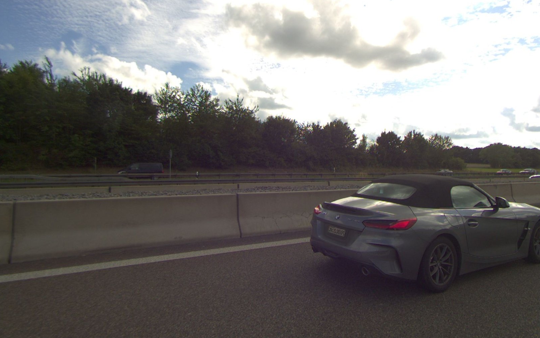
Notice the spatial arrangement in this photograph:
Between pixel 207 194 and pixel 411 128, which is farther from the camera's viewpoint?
pixel 411 128

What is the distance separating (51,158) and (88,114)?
6.94 meters

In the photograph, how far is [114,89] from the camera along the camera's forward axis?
44.9 meters

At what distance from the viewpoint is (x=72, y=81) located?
1728 inches

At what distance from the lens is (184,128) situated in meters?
50.9

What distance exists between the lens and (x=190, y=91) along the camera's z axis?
167 feet

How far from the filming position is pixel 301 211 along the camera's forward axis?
10.4 ft

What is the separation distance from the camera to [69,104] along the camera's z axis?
42701 mm

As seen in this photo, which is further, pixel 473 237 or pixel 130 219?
pixel 130 219

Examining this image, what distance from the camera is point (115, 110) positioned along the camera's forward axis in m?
44.9

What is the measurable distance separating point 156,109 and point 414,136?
5285 cm

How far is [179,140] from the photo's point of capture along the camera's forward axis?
5045cm

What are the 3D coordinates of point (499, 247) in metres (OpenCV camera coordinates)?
(4.09, 1.34, 5.67)

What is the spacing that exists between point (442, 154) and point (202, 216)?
79518 millimetres

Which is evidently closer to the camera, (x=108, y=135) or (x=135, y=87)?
(x=108, y=135)

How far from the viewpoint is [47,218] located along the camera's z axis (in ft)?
17.3

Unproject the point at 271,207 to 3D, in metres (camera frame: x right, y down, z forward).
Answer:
(0.02, 0.34, 3.06)

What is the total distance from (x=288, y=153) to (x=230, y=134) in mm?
10428

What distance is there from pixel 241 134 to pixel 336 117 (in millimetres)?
21530

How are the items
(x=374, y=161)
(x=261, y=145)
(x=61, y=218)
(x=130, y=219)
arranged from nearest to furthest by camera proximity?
(x=61, y=218) < (x=130, y=219) < (x=261, y=145) < (x=374, y=161)

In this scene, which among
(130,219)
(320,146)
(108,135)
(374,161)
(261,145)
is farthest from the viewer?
(374,161)

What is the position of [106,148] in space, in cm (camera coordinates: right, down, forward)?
(-2135, -264, 4456)

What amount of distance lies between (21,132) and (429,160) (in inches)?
2941
